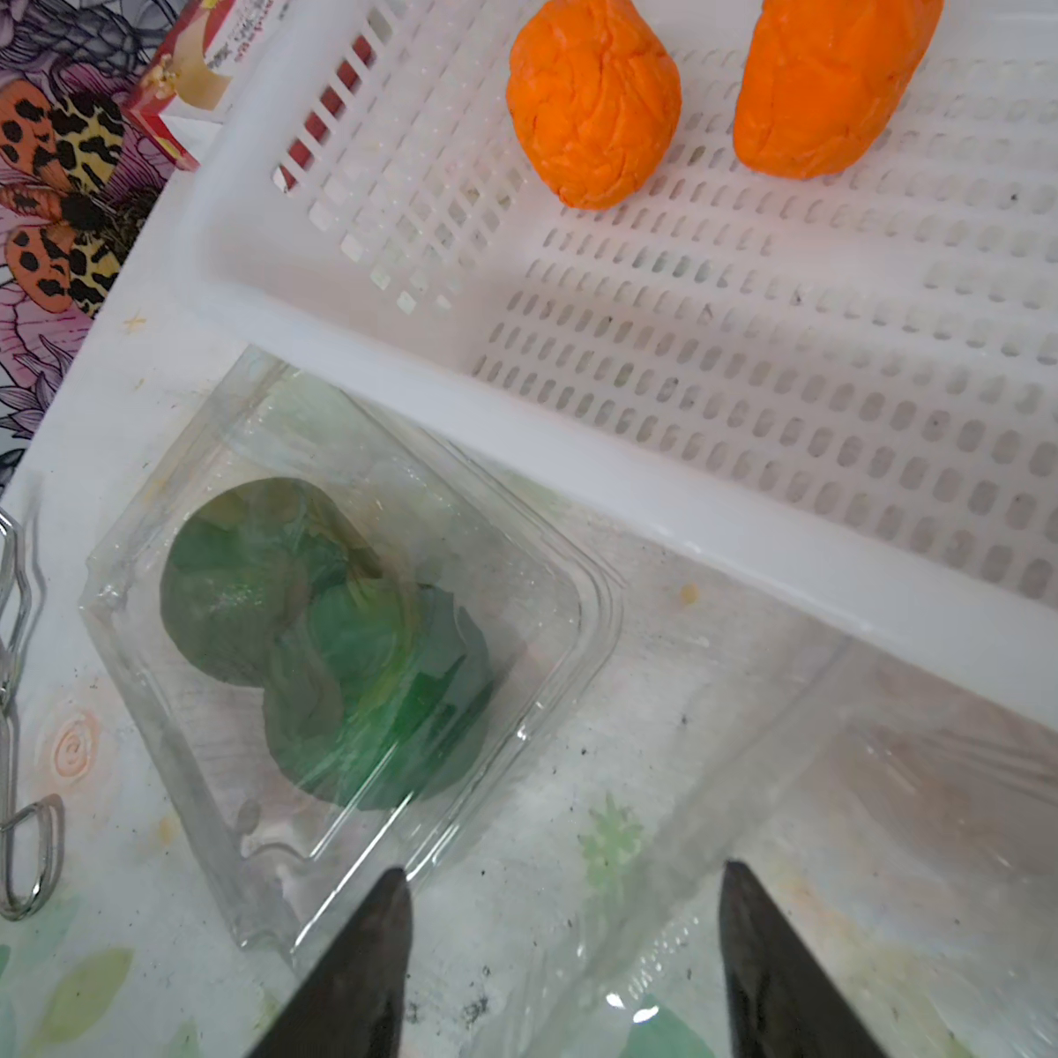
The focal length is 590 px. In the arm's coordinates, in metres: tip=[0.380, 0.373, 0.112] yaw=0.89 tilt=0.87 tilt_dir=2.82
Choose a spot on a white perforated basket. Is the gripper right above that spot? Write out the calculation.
White perforated basket: at (1007, 387)
Going straight down, the gripper lands at: (686, 835)
Error right in the picture ≈ 0.106 m
Error up in the picture ≈ 0.123 m
Picture right, in the arm's axes = (cos(yaw), sin(yaw)) = (cos(0.89), sin(0.89)) = (0.629, 0.777)
Picture up, in the arm's axes = (-sin(yaw), cos(yaw)) = (-0.777, 0.629)
Move = error right * picture right + error up * picture up = 0.106 * (0.629, 0.777) + 0.123 * (-0.777, 0.629) = (-0.029, 0.160) m
Target = tip + move = (0.380, 0.373) + (-0.029, 0.160) = (0.351, 0.533) m
Length of the move = sqrt((-0.029)^2 + 0.160^2) = 0.163 m
Lined up (within 0.02 m)? 0.163 >= 0.02, so no
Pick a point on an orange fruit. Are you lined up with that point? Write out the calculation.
Orange fruit: at (595, 78)
Going straight down, the gripper lands at: (686, 835)
Error right in the picture ≈ -0.009 m
Error up in the picture ≈ 0.242 m
Picture right, in the arm's axes = (cos(yaw), sin(yaw)) = (cos(0.89), sin(0.89)) = (0.629, 0.777)
Picture up, in the arm's axes = (-sin(yaw), cos(yaw)) = (-0.777, 0.629)
Move = error right * picture right + error up * picture up = -0.009 * (0.629, 0.777) + 0.242 * (-0.777, 0.629) = (-0.194, 0.145) m
Target = tip + move = (0.380, 0.373) + (-0.194, 0.145) = (0.186, 0.518) m
Length of the move = sqrt((-0.194)^2 + 0.145^2) = 0.242 m
Lined up (within 0.02 m)? 0.242 >= 0.02, so no
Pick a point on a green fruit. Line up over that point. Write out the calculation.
Green fruit: at (266, 545)
Going straight down, the gripper lands at: (686, 835)
Error right in the picture ≈ -0.130 m
Error up in the picture ≈ 0.085 m
Picture right, in the arm's axes = (cos(yaw), sin(yaw)) = (cos(0.89), sin(0.89)) = (0.629, 0.777)
Picture up, in the arm's axes = (-sin(yaw), cos(yaw)) = (-0.777, 0.629)
Move = error right * picture right + error up * picture up = -0.130 * (0.629, 0.777) + 0.085 * (-0.777, 0.629) = (-0.148, -0.048) m
Target = tip + move = (0.380, 0.373) + (-0.148, -0.048) = (0.232, 0.325) m
Length of the move = sqrt((-0.148)^2 + (-0.048)^2) = 0.156 m
Lined up to begin with (within 0.02 m)? 0.156 >= 0.02, so no
